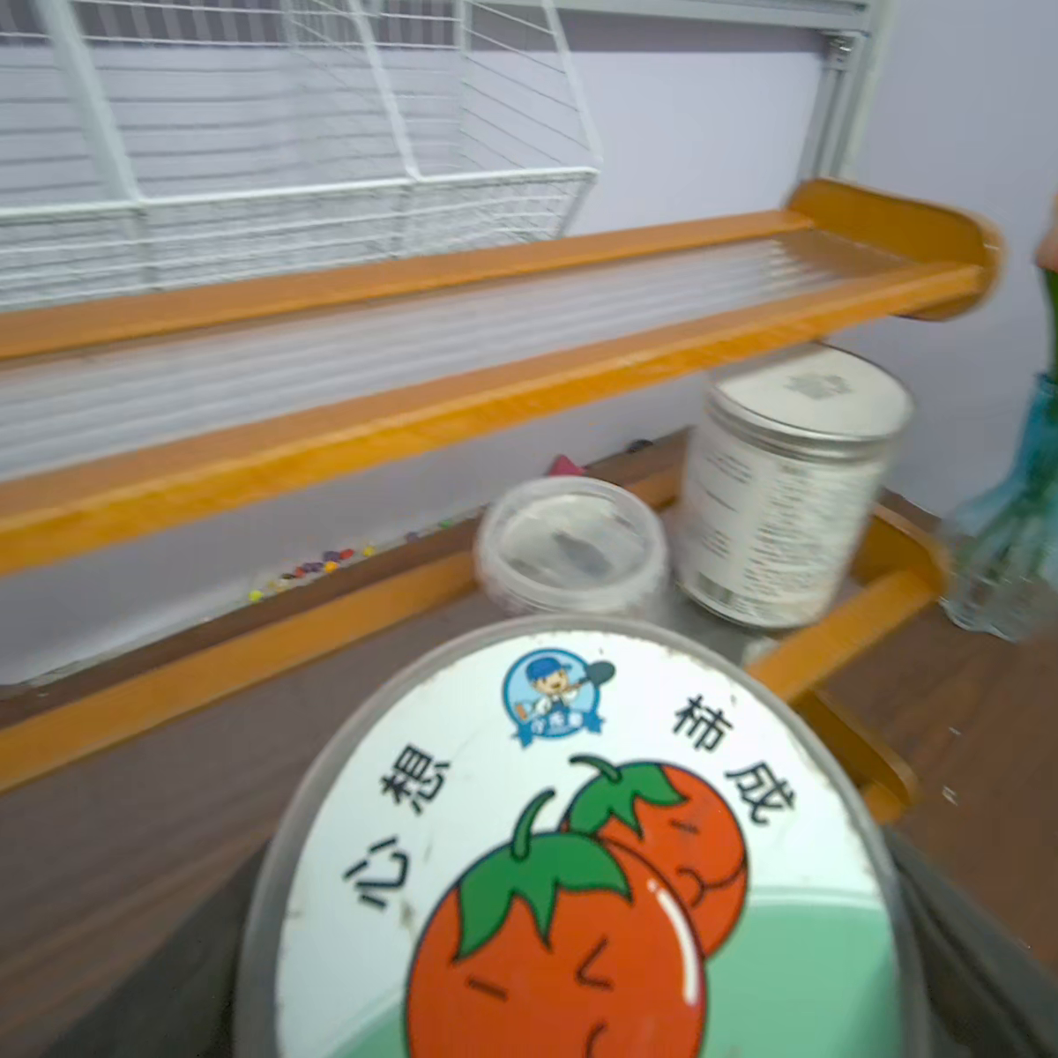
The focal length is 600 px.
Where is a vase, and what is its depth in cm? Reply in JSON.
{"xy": [1010, 534], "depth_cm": 46.4}
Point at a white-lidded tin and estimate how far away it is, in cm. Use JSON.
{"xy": [786, 460], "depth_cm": 22.9}
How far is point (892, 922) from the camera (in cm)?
7.3
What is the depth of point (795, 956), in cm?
6.6
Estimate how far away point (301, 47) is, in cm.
35.3
